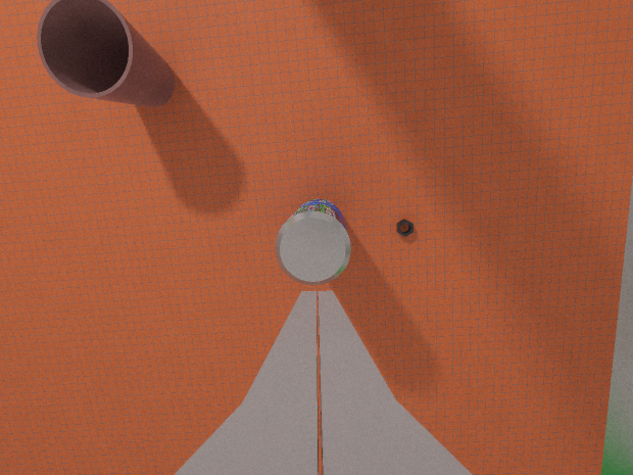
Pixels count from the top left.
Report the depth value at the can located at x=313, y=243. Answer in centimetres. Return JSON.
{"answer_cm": 21.9}
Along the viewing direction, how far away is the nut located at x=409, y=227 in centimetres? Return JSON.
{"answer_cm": 34.4}
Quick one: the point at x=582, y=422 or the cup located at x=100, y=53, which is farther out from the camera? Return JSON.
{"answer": "point at x=582, y=422"}
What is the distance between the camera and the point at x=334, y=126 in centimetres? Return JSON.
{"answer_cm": 33.2}
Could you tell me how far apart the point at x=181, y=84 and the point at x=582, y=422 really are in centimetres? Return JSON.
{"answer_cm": 59.5}
